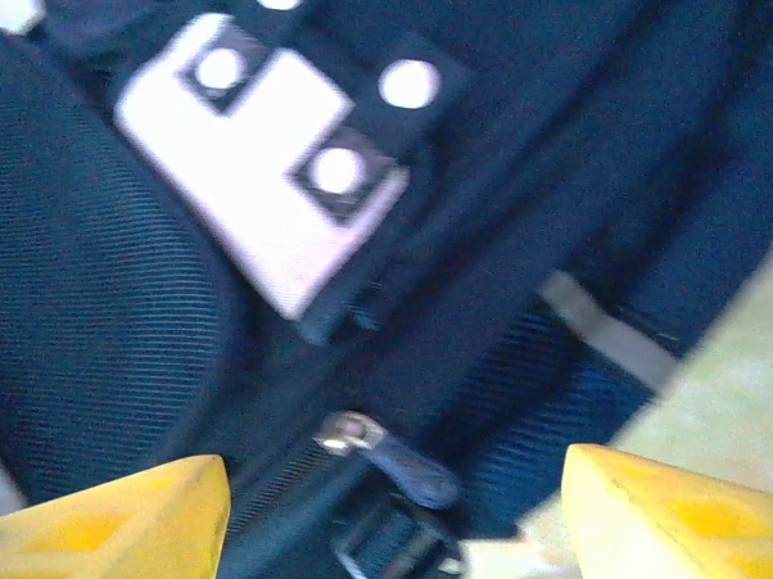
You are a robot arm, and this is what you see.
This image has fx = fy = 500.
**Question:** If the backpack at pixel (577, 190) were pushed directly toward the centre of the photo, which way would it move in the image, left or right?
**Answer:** left

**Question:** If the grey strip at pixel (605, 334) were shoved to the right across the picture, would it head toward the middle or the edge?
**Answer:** the edge

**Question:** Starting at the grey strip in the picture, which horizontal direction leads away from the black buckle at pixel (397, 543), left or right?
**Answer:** right

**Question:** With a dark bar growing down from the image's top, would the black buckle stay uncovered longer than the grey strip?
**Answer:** yes

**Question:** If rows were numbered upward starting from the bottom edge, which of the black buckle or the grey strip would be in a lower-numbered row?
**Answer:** the black buckle

